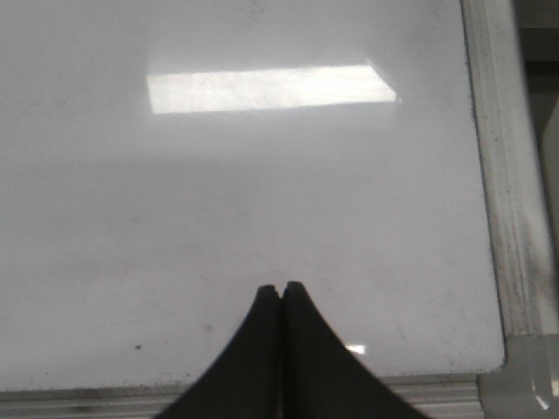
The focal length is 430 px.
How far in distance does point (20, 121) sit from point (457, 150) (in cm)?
16.3

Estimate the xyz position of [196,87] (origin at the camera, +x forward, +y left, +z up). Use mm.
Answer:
(165, 33, 43)

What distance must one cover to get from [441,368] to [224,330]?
0.245ft

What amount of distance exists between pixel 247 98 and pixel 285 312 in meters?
0.10

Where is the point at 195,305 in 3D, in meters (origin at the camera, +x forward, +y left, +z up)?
(0.153, 0.031, -0.038)

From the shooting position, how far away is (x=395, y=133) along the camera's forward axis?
0.17m

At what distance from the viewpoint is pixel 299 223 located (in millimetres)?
160

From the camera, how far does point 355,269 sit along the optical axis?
0.16m

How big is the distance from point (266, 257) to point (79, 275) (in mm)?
66

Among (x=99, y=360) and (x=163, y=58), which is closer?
(x=99, y=360)

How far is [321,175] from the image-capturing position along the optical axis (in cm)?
16.2

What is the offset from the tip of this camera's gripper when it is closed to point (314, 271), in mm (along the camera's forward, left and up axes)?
(41, -11, 5)

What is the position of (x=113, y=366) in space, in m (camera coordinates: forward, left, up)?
(0.143, 0.056, -0.055)

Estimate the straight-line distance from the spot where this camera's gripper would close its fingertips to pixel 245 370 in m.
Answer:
0.04

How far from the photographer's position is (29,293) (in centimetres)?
15.0

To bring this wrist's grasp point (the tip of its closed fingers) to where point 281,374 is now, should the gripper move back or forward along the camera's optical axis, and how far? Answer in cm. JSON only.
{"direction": "back", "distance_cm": 2.2}

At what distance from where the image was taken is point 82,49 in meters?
0.16

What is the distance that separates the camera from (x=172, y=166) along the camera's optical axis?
15.9 cm

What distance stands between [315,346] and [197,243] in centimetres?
8.4

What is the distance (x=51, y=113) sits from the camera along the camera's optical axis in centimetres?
15.9

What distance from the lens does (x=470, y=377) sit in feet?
0.47

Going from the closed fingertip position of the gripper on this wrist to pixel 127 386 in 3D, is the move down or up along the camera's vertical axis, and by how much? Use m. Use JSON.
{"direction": "down", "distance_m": 0.029}

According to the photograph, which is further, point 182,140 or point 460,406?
point 182,140

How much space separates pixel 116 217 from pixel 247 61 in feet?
0.25
